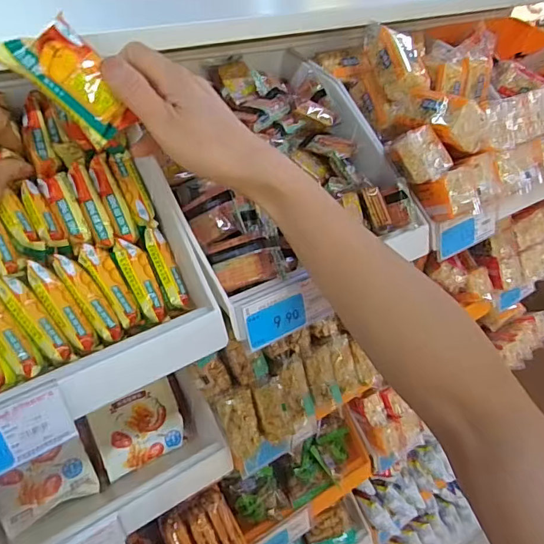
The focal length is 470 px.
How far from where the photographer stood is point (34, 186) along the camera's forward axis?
0.378 metres

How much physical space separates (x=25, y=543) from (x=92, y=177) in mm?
351

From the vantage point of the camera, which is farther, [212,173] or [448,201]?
[448,201]

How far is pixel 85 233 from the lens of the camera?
359 mm

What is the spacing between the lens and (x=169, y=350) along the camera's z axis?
0.327 metres

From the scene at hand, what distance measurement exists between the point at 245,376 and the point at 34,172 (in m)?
0.257

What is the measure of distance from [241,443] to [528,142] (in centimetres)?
39.5

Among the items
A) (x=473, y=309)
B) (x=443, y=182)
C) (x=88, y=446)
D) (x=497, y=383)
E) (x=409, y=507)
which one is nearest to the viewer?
(x=497, y=383)

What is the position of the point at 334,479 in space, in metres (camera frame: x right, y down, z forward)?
(0.088, 0.288, 0.645)

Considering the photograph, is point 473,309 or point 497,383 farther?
point 473,309

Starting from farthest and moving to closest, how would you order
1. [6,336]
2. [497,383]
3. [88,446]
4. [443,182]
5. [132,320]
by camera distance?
[88,446] > [443,182] > [132,320] > [6,336] > [497,383]

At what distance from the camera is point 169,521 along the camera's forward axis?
551 mm

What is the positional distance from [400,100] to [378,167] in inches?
2.71

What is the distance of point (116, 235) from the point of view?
1.202ft

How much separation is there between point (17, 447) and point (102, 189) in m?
0.195

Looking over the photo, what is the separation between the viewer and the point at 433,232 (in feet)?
1.400

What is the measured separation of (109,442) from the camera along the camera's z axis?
0.488 m

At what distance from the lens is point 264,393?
1.472 feet

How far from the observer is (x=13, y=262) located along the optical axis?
0.336 m

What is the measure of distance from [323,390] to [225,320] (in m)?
0.199

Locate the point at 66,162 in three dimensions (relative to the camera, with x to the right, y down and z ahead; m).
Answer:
(-0.165, -0.088, 0.381)

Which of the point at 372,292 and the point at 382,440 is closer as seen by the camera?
the point at 372,292

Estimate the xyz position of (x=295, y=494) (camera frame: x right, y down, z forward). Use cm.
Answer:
(3.4, 30.2, 63.3)
